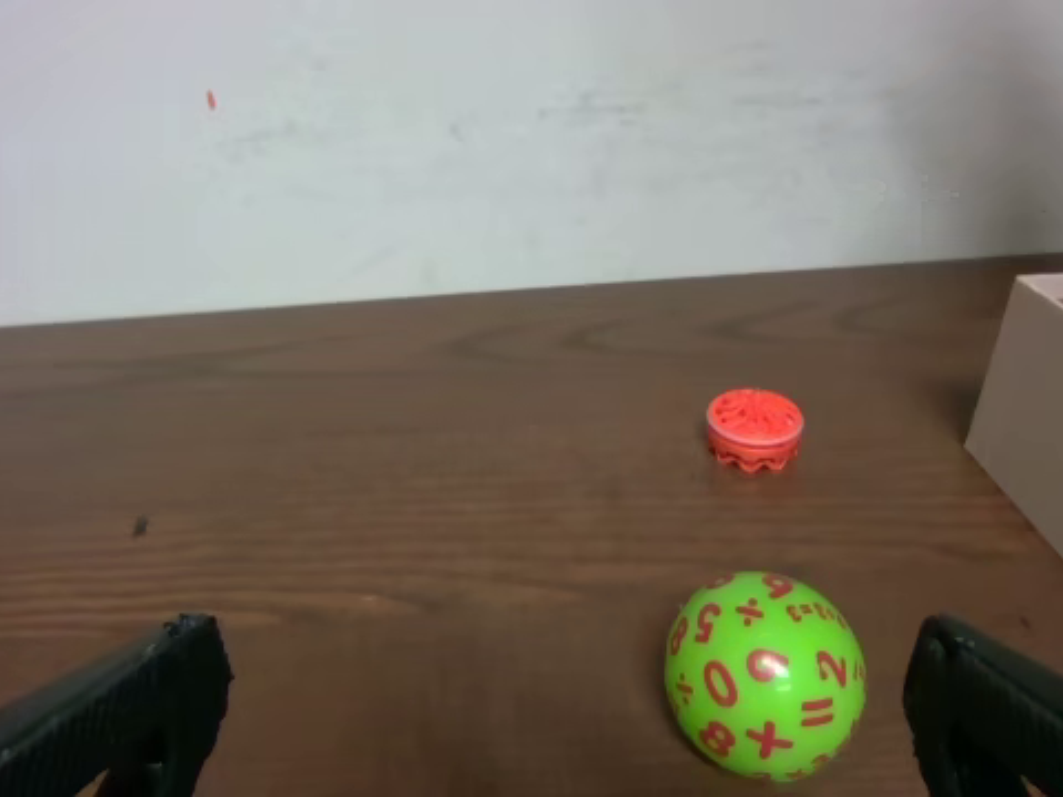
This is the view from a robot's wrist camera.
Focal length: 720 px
[request] If the camera had to dodge the green ball, which way should it dodge, right or left?
1: right
2: left
[reply] 2
[request] Trimming the picture strip by strip from its top, does the orange disc survive longer than the green ball?
1: no
2: yes
[reply] 1
[request] With two side-by-side cameras at this spot, which would have the bigger pixel offset between views: the green ball or the orange disc?
1: the green ball
2: the orange disc
[reply] 1
[request] First claim: the green ball is not nearer the camera than the orange disc. Second claim: the orange disc is not nearer the camera than the green ball. Which is accurate, the first claim or the second claim?
1: the first claim
2: the second claim
[reply] 2
[request] To tow the orange disc further from the centre of the photo, which side of it should the rope be tied to, right or left?
1: right
2: left
[reply] 1
